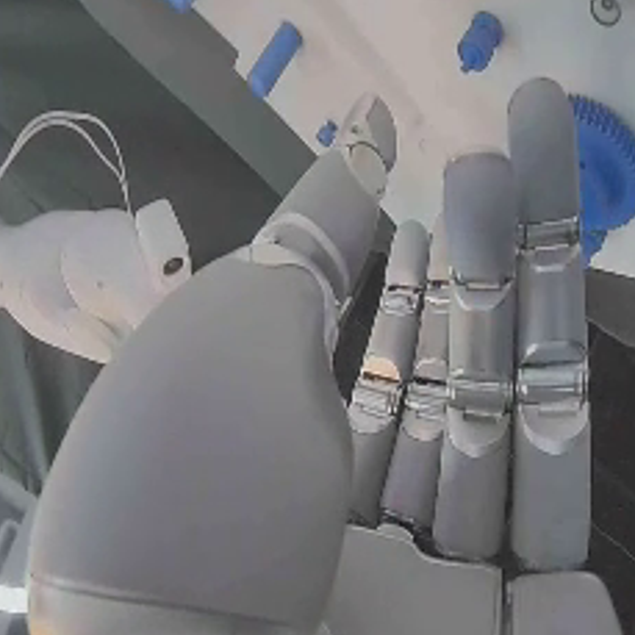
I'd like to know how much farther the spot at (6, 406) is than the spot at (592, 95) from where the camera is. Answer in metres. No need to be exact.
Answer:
About 0.93 m
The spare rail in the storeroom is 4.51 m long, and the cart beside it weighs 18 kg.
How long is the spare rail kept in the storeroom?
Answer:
The spare rail is 4.51 m long.
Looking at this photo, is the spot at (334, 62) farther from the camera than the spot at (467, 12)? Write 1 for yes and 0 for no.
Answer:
1
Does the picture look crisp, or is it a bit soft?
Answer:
A bit soft
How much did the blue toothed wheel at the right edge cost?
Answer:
I can't tell its price from a photo.
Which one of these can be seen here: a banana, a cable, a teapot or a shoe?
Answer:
Cable
